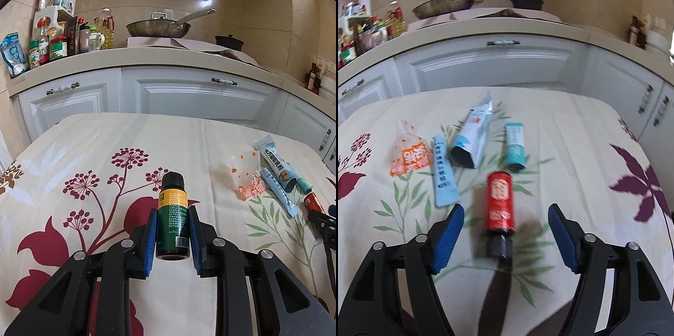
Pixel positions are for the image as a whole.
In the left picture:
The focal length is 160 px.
Which object lies further away from the lens, the small dark bottle at (171,191) or the flowered tablecloth at (93,145)?
Answer: The flowered tablecloth.
I need to know: is the surface at (101,134) over 70 cm from the camera? Reply YES or NO.
Answer: NO.
I want to know how far the surface at (197,158) is from the camera. Answer in cm.
Answer: About 24.6 cm.
